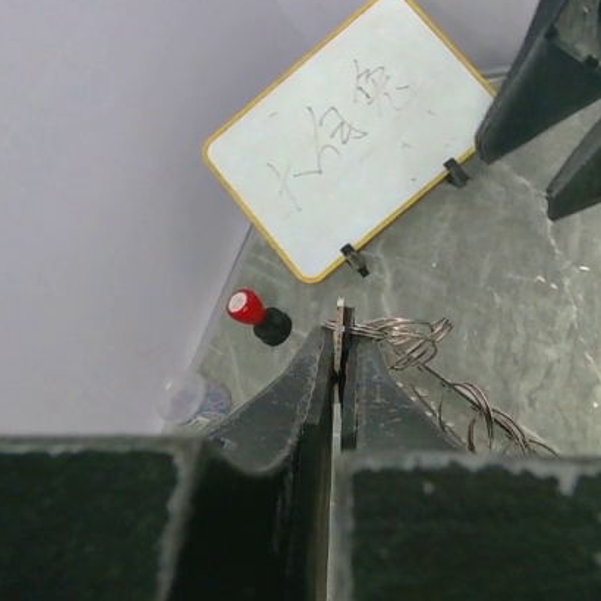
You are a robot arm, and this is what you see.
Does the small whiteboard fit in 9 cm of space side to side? No
